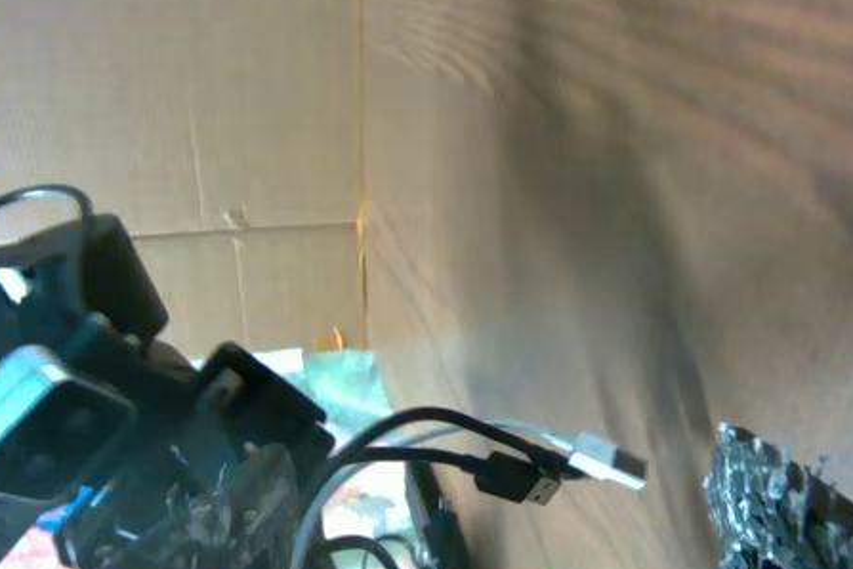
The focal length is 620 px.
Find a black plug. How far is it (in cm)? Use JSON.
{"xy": [514, 480], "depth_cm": 19.3}
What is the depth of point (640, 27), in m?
0.229
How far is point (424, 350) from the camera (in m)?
0.610
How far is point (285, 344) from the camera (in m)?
0.956
